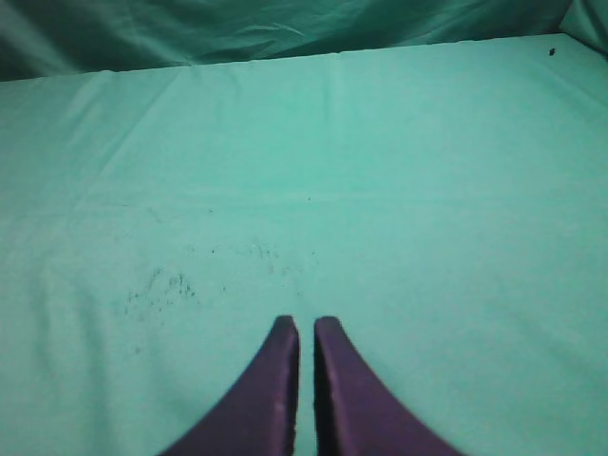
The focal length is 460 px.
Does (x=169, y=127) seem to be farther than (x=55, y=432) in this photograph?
Yes

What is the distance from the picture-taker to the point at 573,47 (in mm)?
544

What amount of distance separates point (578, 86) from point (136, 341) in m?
0.47

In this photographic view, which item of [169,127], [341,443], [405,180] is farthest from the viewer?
[169,127]

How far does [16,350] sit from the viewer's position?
11.99 inches

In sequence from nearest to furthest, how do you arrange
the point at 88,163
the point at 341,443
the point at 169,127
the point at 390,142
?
1. the point at 341,443
2. the point at 390,142
3. the point at 88,163
4. the point at 169,127

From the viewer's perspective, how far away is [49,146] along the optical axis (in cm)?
53.7

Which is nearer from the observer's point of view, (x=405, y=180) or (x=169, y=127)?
(x=405, y=180)

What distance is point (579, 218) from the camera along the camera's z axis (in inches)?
12.79

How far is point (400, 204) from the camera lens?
36.6cm

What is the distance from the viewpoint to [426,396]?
0.789 feet

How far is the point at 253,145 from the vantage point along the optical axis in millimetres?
474

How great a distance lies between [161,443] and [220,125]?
35.1 cm

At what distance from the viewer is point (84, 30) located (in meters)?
0.70

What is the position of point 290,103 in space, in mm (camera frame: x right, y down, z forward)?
(-18, -125, 539)

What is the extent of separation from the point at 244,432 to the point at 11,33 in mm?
832

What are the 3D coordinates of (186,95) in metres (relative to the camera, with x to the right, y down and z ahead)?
(-0.153, -0.148, 0.601)

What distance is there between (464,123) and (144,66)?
0.50 meters

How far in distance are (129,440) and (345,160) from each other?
279 millimetres

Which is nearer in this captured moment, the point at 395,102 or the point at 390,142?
the point at 390,142

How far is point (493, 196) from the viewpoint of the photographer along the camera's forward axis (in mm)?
358

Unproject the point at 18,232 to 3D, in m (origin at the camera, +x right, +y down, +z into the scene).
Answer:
(-0.251, 0.019, 0.411)

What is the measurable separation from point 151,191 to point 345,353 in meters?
0.38
